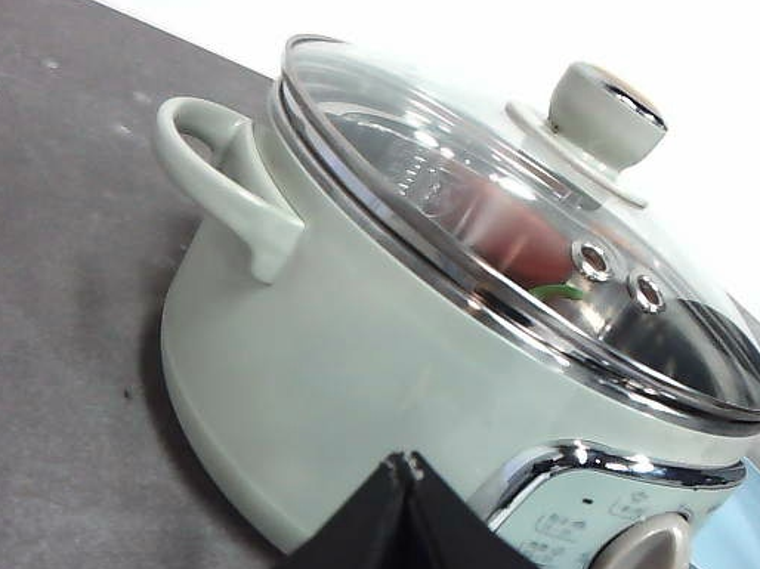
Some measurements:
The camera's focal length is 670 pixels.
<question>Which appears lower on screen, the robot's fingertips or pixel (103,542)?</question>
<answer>Pixel (103,542)</answer>
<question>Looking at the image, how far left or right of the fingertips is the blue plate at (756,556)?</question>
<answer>Right 23.2cm</answer>
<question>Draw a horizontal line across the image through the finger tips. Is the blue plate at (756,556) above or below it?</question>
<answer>Below</answer>
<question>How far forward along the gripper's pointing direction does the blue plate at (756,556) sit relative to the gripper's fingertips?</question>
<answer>Around 25.2cm</answer>
